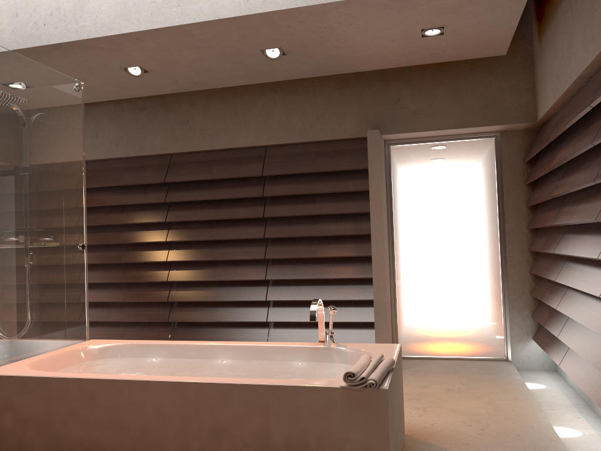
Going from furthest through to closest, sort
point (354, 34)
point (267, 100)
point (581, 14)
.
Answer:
point (267, 100), point (354, 34), point (581, 14)

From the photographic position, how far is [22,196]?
115 inches

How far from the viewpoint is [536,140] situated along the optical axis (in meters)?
4.40

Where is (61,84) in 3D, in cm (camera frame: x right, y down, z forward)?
(-150, -88, 326)

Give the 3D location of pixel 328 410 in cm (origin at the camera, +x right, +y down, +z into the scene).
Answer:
(11, 75, 210)

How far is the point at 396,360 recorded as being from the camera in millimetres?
2529

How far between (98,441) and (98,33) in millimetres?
2548

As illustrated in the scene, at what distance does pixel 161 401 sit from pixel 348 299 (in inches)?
96.6

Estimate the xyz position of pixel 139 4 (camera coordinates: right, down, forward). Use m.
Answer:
(-1.05, -1.44, 3.40)

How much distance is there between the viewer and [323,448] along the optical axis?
210cm

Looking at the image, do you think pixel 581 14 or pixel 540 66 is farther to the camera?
pixel 540 66

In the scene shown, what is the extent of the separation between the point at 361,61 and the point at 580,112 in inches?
71.7

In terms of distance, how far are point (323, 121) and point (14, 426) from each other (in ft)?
10.8

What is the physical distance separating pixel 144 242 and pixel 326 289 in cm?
183

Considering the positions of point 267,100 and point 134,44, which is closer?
point 134,44

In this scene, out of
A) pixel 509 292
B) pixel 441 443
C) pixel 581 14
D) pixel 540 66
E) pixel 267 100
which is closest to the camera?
pixel 441 443

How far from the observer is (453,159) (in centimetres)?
467

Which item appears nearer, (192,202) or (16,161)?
(16,161)

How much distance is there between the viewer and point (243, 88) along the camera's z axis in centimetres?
488

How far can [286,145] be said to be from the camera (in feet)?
15.9

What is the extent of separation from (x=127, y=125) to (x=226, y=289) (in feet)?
6.30

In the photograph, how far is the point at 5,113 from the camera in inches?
111

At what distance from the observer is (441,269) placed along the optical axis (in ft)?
15.3
